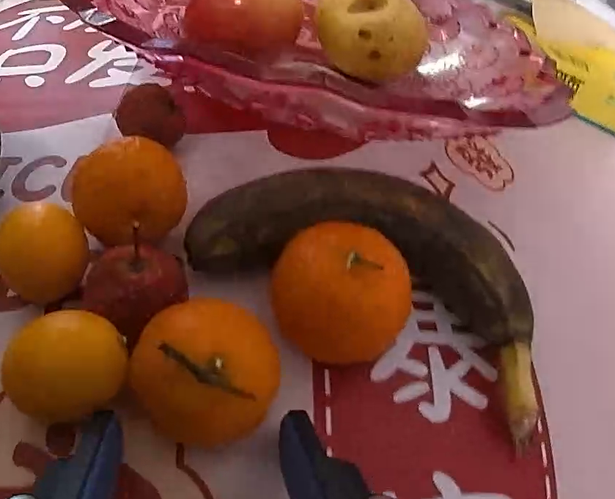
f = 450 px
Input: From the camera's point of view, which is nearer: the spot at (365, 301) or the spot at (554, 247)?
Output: the spot at (365, 301)
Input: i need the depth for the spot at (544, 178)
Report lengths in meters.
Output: 0.269m
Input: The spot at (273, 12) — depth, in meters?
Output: 0.219m
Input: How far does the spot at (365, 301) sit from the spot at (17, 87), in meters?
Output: 0.242m
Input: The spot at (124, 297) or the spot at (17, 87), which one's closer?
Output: the spot at (124, 297)
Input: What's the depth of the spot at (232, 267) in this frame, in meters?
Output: 0.148m
